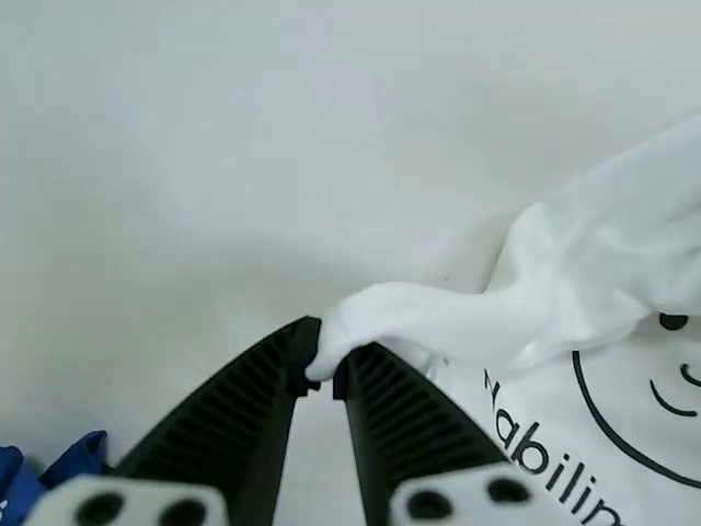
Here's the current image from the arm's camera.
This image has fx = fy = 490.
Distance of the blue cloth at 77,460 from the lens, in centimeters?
The camera is 25 cm from the blue cloth at 77,460.
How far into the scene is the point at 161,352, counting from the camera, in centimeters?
Estimated at 25 cm.
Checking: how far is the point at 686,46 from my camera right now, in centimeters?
Depth: 20 cm.
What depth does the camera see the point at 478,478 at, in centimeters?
I'd say 8 cm.
